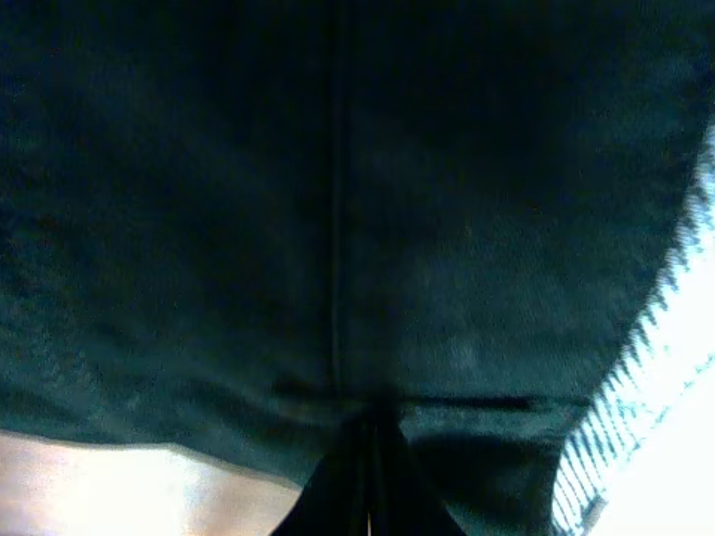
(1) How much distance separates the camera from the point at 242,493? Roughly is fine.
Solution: 0.21 meters.
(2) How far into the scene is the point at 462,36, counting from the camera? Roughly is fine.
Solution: Roughly 0.08 meters.
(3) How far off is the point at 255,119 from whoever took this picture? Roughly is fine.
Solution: Depth: 0.10 meters.
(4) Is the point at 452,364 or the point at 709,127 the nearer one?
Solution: Should be the point at 709,127.
